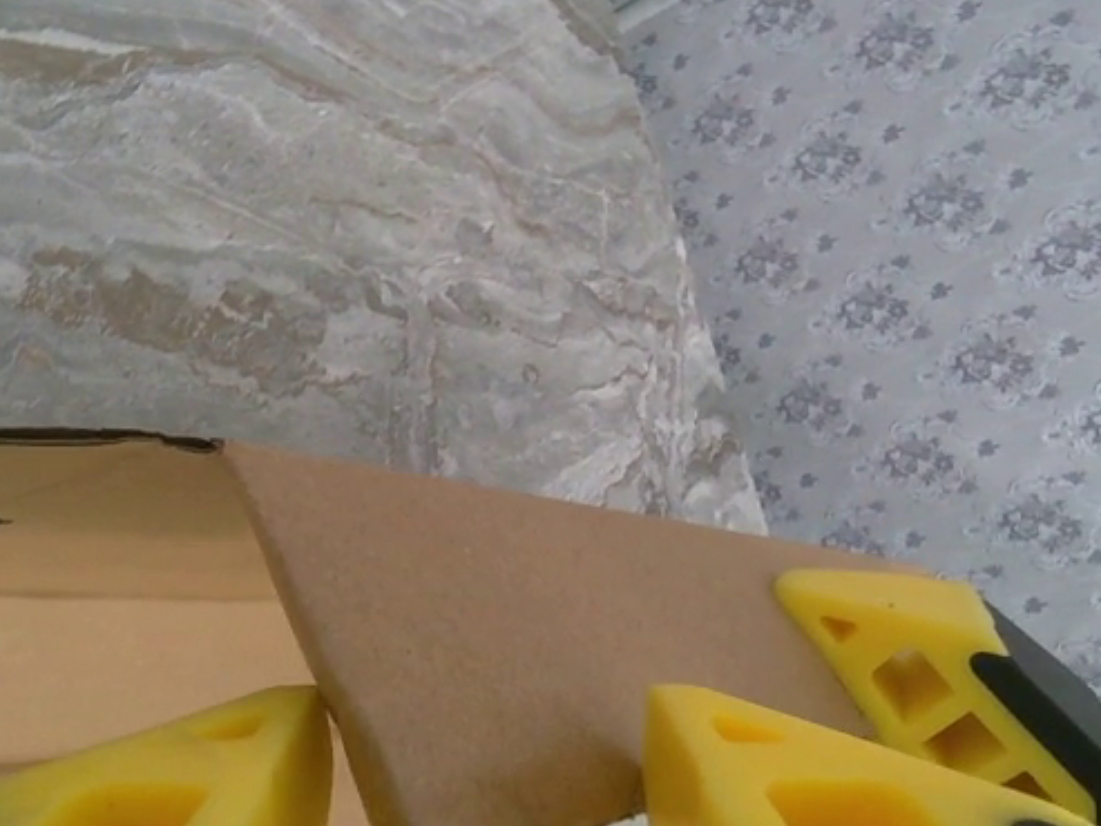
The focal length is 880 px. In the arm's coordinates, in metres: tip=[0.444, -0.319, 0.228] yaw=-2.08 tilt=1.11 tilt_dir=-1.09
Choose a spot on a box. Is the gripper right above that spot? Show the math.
Box: pixel (485, 648)
Going straight down, the gripper lands at: (485, 732)
Offset right in the picture ~ -0.001 m
Offset up in the picture ~ 0.008 m
Picture right, in the arm's axes = (cos(yaw), sin(yaw)) = (cos(-2.08), sin(-2.08)) = (-0.487, -0.873)
Picture up, in the arm's axes = (-sin(yaw), cos(yaw)) = (0.873, -0.487)
Move = offset right * picture right + offset up * picture up = -0.001 * (-0.487, -0.873) + 0.008 * (0.873, -0.487) = (0.007, -0.003) m
Target = tip + move = (0.444, -0.319) + (0.007, -0.003) = (0.451, -0.322) m
Distance to move = sqrt(0.007**2 + (-0.003)**2) = 0.008 m
Lined up (within 0.02 m)? 0.008 < 0.02, so yes
